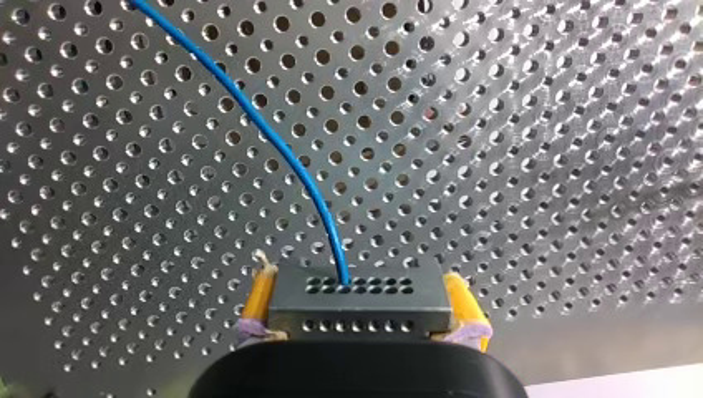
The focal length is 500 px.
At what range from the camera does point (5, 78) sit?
0.285 metres

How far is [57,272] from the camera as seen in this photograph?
1.089 ft

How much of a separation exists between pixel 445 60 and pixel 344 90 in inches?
2.46

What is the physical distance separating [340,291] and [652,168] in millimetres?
279

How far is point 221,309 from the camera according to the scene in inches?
13.66

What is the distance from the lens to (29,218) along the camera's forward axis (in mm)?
317

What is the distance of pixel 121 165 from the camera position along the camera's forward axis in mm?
309

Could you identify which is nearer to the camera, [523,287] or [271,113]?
[271,113]

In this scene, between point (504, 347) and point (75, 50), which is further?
point (504, 347)

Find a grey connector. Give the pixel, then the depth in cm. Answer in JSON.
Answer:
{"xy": [360, 307], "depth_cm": 12.0}

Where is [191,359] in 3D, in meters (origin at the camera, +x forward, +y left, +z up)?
(0.361, 0.117, -0.105)

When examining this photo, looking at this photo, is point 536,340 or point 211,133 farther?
point 536,340

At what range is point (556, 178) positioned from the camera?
320 mm

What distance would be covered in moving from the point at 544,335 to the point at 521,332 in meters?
0.018

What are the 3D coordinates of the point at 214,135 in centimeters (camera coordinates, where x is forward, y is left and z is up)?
(30.1, 8.4, 4.7)

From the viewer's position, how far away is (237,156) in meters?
0.307

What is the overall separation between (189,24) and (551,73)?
0.209 meters

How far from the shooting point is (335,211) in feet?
1.059
